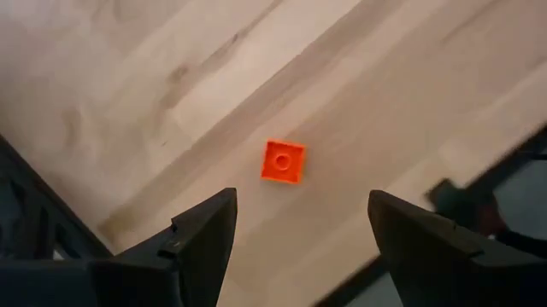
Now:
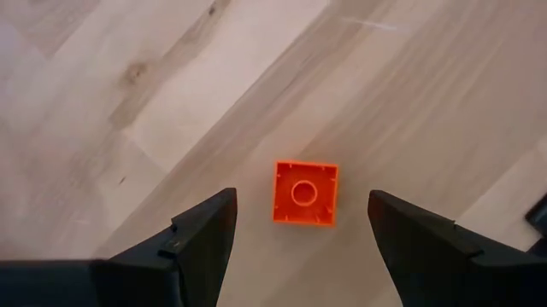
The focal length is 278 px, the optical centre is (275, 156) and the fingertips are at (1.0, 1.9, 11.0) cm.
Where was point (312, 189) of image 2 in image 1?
[287, 159]
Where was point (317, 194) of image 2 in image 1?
[290, 163]
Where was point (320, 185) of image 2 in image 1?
[293, 158]
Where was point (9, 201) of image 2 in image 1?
[87, 150]
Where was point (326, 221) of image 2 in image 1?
[294, 180]
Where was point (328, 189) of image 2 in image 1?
[297, 161]
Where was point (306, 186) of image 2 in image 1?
[284, 157]
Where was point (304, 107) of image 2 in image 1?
[290, 108]
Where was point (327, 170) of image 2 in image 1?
[298, 149]
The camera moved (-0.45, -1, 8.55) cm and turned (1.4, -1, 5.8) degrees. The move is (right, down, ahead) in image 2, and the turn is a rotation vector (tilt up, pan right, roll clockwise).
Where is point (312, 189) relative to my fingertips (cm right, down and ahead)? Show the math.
Match in image 1: (287, 159)
Lens distortion: small
Without the rotation = (287, 159) rotated by (-1.4, 1, -5.8) degrees = (292, 164)
Shift in y = 164 − 189 = -25 px
Pixels from centre = 164 − 156 = 8 px
Depth = (focal length × move down − pixels from centre × move ahead) / shift = (278 × (-1) − 8 × 8.55) / (-25) = (-278 − 68.4) / (-25) = -346.4 / (-25) = 13.9 cm
Right of the camera = (x − centre x) × depth / focal length = (312 − 275) × 13.9 / 278 = 1.9 cm
Down from the camera = (y − centre y) × depth / focal length = (189 − 156) × 13.9 / 278 = 1.6 cm
From the fingertips = (right, down, depth) − fingertips = (1.9, 1.6, 13.9) − (1.0, 1.9, 11.0) = (0.9, -0.3, 2.9) cm
Would closing now pinch that exact spot? no
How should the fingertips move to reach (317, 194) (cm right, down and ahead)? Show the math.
Match in image 1: (290, 163)
Lens distortion: small
Without the rotation = (290, 163) rotated by (-1.4, 1, -5.8) degrees = (296, 168)
Shift in y = 168 − 194 = -26 px
Pixels from centre = 168 − 156 = 12 px
Depth = (focal length × move down − pixels from centre × move ahead) / shift = (278 × (-1) − 12 × 8.55) / (-26) = (-278 − 102.6) / (-26) = -380.6 / (-26) = 14.6 cm
Right of the camera = (x − centre x) × depth / focal length = (317 − 275) × 14.6 / 278 = 2.2 cm
Down from the camera = (y − centre y) × depth / focal length = (194 − 156) × 14.6 / 278 = 2.0 cm
From the fingertips = (right, down, depth) − fingertips = (2.2, 2.0, 14.6) − (1.0, 1.9, 11.0) = (1.2, 0.1, 3.6) cm
Would closing now pinch that exact spot? no
